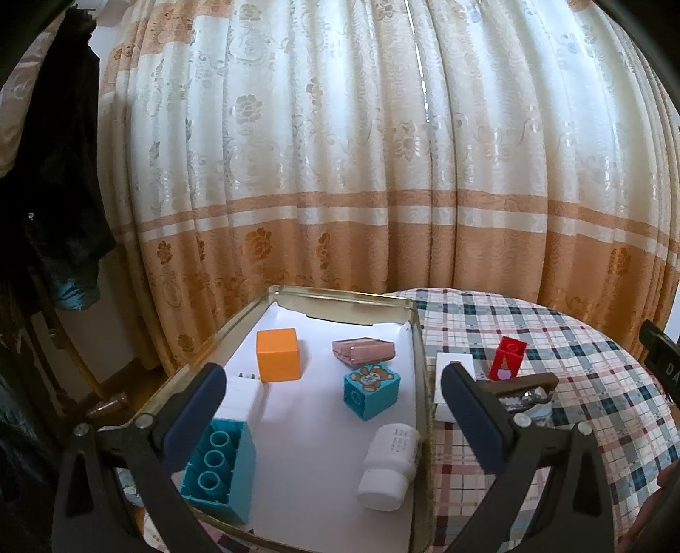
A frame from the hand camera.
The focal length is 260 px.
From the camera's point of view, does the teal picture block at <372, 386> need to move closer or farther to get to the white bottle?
closer

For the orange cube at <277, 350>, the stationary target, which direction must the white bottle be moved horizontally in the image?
left

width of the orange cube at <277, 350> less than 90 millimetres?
yes

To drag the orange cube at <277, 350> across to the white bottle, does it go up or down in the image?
down

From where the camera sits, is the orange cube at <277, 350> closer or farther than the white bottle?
farther

